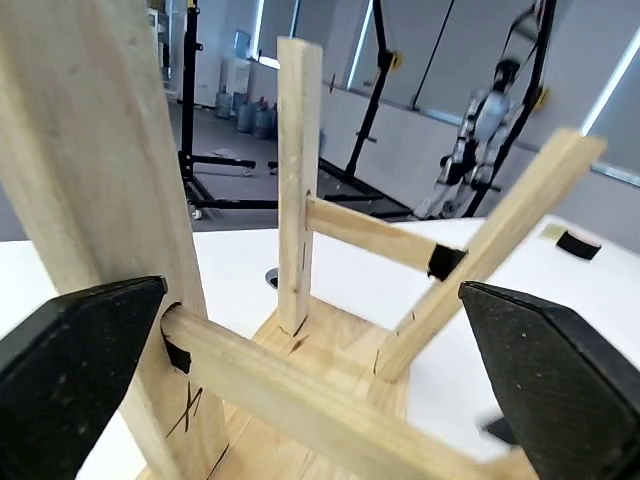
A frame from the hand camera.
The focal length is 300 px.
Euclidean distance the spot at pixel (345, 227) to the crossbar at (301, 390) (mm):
149
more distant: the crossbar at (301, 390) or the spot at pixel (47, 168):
crossbar at (301, 390)
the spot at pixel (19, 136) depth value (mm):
64
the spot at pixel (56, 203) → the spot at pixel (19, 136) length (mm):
15
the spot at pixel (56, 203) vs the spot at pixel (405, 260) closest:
spot at pixel (56, 203)
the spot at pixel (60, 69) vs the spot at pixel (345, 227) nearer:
spot at pixel (60, 69)
